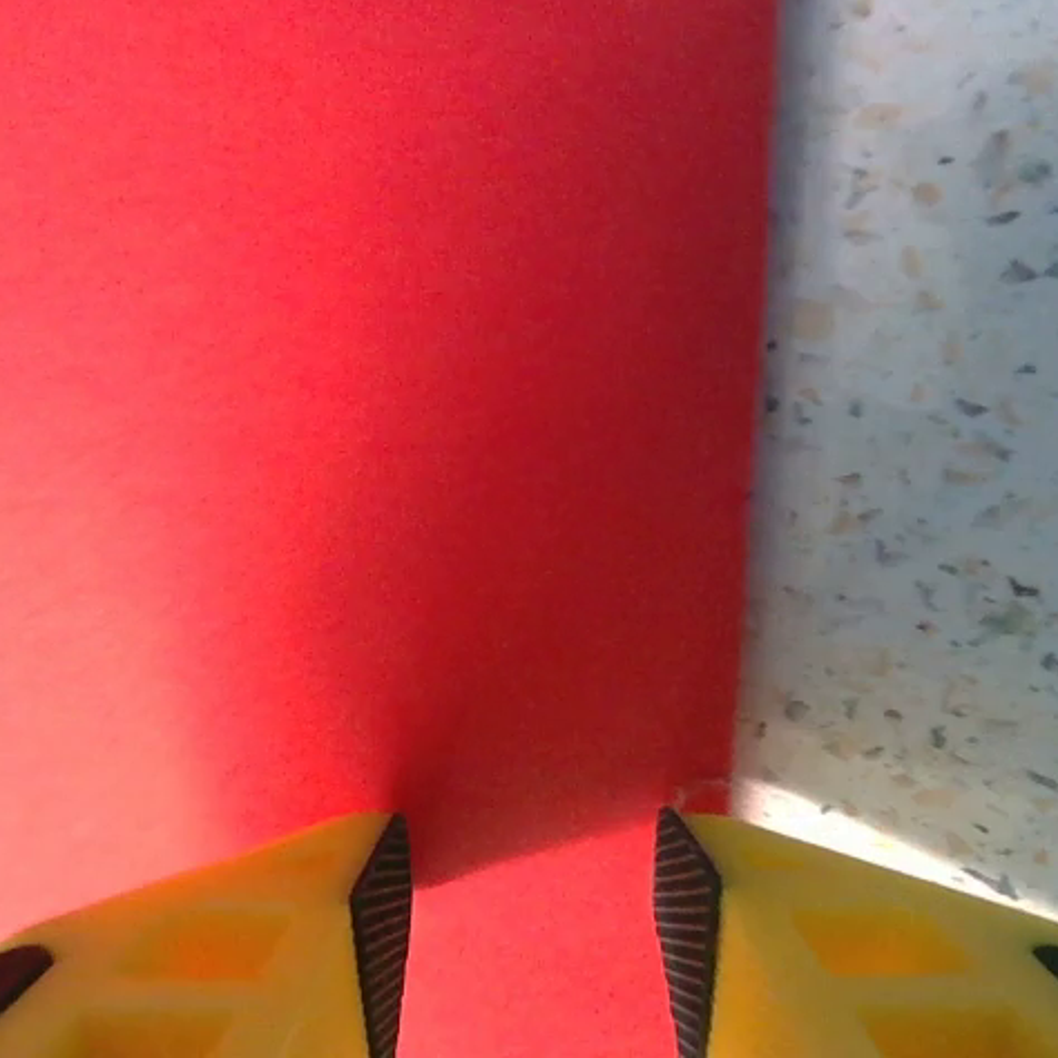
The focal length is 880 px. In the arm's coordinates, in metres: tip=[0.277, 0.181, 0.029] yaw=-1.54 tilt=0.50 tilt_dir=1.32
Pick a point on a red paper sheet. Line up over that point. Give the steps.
Red paper sheet: at (282, 344)
Where the gripper would land: (570, 809)
Error right in the image ≈ -0.022 m
Error up in the image ≈ 0.053 m
Image right, in the arm's axes = (cos(yaw), sin(yaw)) = (cos(-1.54), sin(-1.54)) = (0.031, -1.000)
Image up, in the arm's axes = (-sin(yaw), cos(yaw)) = (1.000, 0.031)
Move = error right * image right + error up * image up = -0.022 * (0.031, -1.000) + 0.053 * (1.000, 0.031) = (0.052, 0.024) m
Goal = tip + move = (0.277, 0.181) + (0.052, 0.024) = (0.329, 0.205) m
Length of the move = sqrt(0.052^2 + 0.024^2) = 0.057 m
Already lined up (within 0.02 m)? 0.057 >= 0.02, so no
